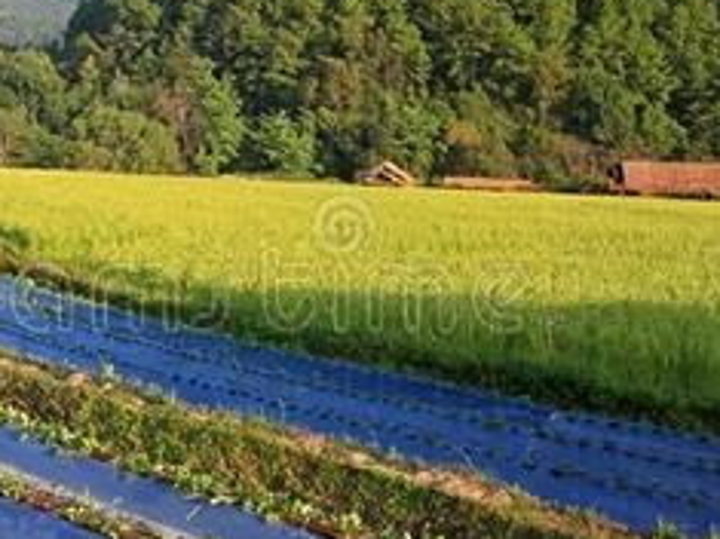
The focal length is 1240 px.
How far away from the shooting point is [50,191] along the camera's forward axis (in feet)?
119

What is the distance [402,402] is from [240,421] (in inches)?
70.8

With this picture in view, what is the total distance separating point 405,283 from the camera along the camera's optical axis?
55.5 feet

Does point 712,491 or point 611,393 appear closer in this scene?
point 712,491

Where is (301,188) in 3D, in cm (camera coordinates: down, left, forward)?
(-335, 245, 5124)

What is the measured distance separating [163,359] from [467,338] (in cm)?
313

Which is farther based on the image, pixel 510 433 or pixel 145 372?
pixel 145 372

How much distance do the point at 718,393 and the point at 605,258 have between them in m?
10.6

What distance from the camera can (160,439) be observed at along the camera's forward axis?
969 centimetres

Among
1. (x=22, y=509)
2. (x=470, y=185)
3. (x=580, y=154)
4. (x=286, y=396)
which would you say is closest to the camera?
(x=22, y=509)

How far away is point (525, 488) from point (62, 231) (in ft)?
52.7

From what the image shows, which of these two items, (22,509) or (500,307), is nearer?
(22,509)

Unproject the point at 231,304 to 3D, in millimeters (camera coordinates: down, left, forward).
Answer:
(437, 1601, 15257)

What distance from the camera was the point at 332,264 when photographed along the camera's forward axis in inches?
762

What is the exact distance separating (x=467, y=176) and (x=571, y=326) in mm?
64654

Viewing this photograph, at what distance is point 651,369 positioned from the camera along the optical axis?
463 inches

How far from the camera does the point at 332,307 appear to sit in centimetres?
1487

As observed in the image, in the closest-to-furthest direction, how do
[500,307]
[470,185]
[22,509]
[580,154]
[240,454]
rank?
[22,509]
[240,454]
[500,307]
[470,185]
[580,154]

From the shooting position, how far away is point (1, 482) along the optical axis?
812 cm

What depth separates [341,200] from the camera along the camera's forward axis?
39.0 metres

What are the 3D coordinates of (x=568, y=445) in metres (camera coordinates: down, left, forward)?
(1.36, -1.57, 9.85)

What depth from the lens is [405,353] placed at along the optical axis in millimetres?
12818

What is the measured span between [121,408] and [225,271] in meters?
7.75
